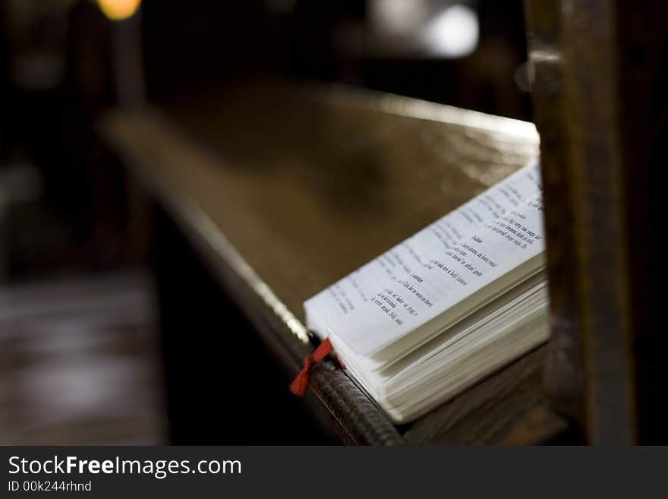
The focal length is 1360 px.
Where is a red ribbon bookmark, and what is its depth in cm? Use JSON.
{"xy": [307, 365], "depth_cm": 84.5}
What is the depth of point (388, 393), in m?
0.759
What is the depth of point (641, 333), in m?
0.660
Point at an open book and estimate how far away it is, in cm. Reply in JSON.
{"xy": [443, 302], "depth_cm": 77.6}
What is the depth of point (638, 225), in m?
0.651
